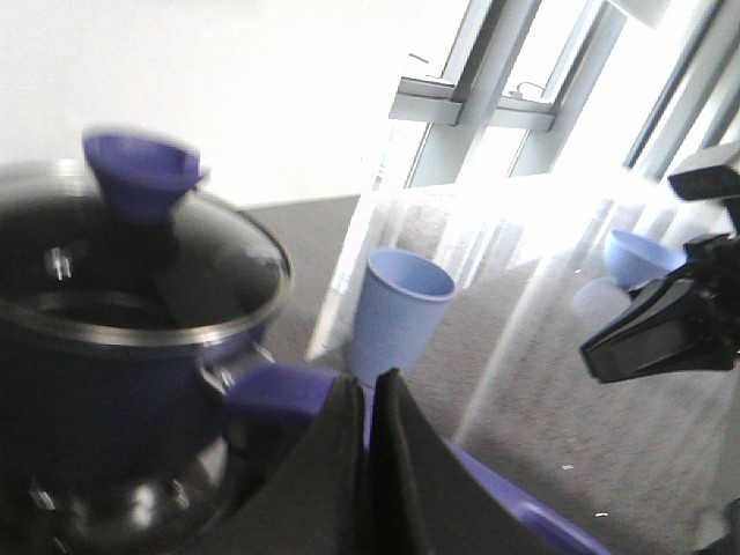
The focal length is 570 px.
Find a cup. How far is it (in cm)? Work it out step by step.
Pixel: (407, 294)
Edge pixels: (359, 302), (429, 339)
Size in pixels = √((429 - 359)² + (339 - 302)²) = 79 px
Real size ≈ 6.8 cm
Depth = focal length × real size / size in pixels = 570 × 6.8 / 79 = 49.1 cm
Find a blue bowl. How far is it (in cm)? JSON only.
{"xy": [119, 162], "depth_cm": 28.2}
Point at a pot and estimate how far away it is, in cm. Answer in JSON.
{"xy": [130, 297], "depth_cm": 25.7}
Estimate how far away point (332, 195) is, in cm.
88.0
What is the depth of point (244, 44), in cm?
60.8
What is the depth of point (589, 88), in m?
2.34
